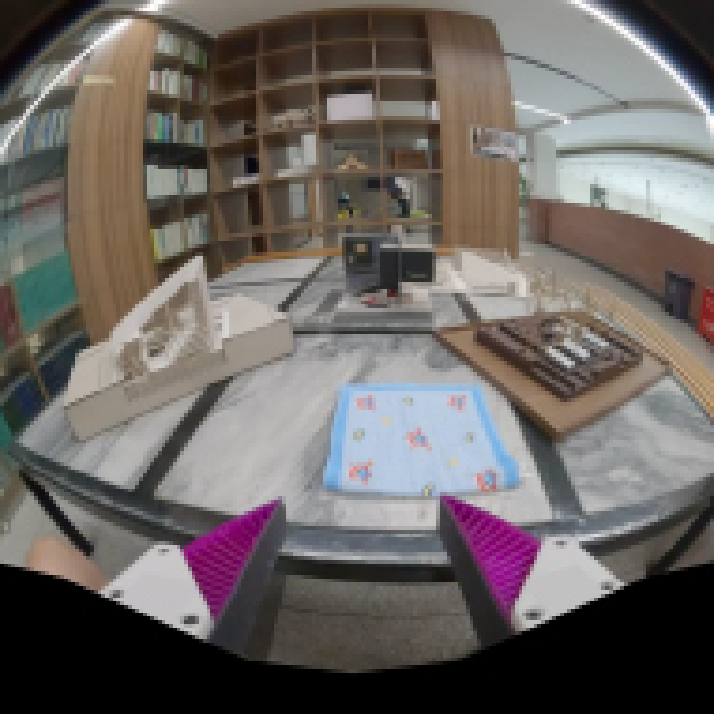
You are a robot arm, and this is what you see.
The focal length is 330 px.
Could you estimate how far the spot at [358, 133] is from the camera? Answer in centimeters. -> 277.1 centimeters.
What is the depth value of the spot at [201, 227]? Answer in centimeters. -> 264.1 centimeters.
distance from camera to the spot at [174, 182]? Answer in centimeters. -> 213.6 centimeters.
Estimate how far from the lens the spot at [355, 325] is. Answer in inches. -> 34.5 inches.
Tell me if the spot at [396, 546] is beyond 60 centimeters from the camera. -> No.
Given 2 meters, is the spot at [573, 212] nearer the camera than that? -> No.
